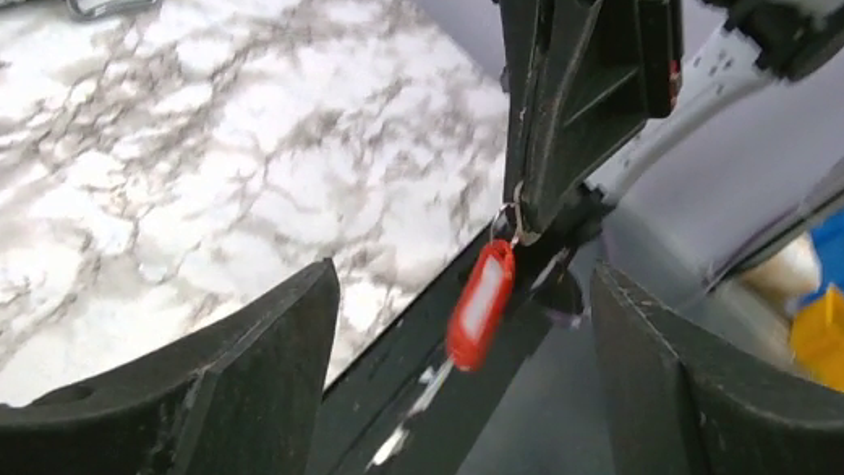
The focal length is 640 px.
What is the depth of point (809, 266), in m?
1.019
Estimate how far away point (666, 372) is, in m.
0.087
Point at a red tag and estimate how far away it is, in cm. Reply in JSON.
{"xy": [488, 290], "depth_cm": 21.1}
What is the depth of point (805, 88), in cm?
81.4
